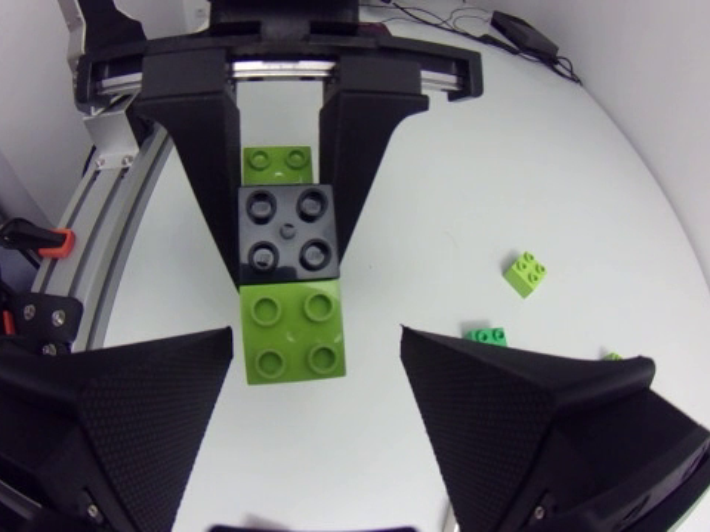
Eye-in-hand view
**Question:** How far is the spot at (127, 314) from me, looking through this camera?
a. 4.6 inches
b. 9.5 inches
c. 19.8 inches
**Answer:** b.

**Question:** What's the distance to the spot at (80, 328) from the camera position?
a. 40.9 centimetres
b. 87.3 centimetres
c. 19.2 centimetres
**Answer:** c.

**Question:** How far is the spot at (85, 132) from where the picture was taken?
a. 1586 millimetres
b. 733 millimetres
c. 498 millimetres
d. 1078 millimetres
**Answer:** d.

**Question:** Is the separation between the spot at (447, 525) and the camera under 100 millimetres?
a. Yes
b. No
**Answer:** b.

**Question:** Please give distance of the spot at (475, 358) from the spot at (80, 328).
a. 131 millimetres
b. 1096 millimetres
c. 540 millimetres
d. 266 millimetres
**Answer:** d.

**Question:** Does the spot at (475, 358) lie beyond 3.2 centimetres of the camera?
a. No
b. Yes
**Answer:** b.

